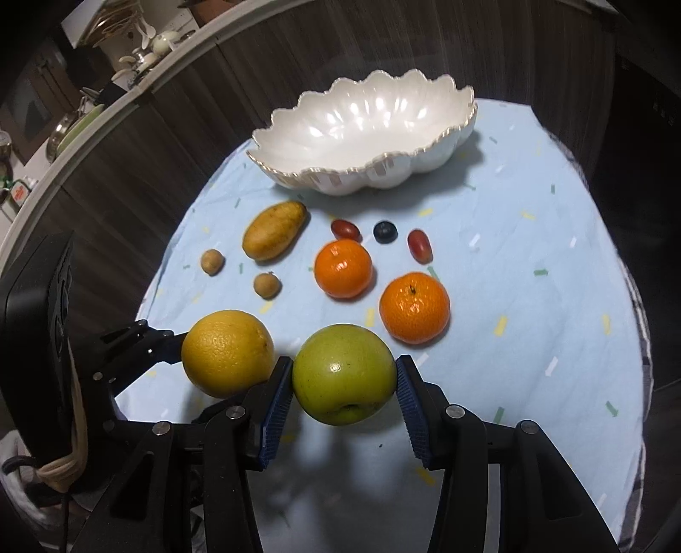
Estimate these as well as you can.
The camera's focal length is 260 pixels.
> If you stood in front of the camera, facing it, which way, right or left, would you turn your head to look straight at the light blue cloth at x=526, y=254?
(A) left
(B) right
(A) left
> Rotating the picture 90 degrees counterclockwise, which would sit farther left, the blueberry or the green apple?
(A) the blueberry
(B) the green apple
(A) the blueberry
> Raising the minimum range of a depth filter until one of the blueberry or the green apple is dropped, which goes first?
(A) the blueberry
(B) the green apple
(B) the green apple
